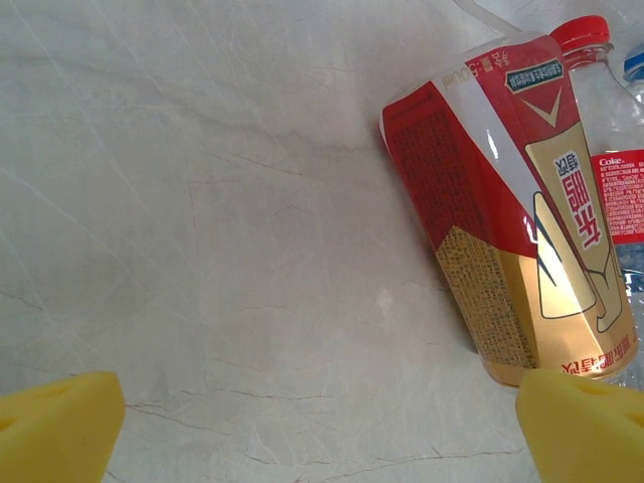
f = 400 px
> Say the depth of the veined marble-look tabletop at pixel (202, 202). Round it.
6 in.
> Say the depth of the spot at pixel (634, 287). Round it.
9 in.
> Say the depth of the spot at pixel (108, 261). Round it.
5 in.
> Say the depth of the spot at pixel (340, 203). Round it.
7 in.
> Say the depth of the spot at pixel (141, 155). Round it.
5 in.
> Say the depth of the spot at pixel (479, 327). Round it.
7 in.
